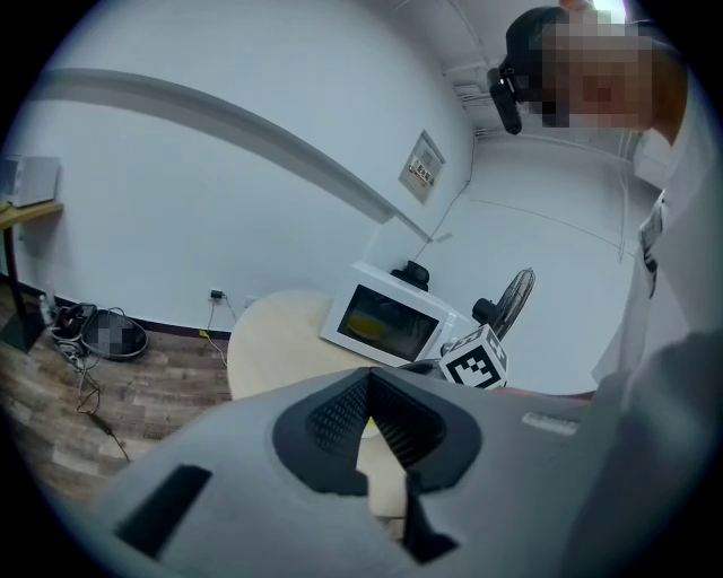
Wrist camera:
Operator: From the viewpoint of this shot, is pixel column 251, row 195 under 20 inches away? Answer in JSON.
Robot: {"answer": false}
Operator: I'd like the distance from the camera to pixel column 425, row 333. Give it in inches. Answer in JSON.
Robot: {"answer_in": 19.5}
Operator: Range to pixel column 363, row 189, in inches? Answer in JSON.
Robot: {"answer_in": 47.2}
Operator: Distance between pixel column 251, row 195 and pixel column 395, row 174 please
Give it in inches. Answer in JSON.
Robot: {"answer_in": 40.7}
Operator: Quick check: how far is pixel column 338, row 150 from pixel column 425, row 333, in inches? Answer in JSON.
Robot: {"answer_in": 43.4}
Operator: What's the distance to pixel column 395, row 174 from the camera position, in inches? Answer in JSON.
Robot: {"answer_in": 46.1}
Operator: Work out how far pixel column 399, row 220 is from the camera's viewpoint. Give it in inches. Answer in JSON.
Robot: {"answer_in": 58.9}
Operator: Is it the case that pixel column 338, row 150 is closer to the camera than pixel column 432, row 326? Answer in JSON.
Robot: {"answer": false}
